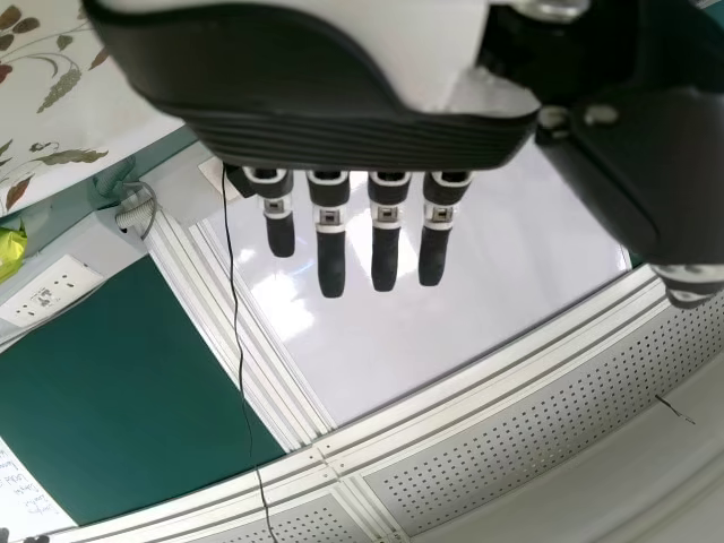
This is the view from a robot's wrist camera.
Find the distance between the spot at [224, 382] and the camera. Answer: 69.3 cm
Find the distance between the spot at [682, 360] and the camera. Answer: 79.2 cm
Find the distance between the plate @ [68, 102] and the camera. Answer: 19.4 cm
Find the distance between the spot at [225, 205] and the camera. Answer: 60.8 cm
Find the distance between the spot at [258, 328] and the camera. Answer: 67.8 cm
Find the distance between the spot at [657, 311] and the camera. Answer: 74.7 cm
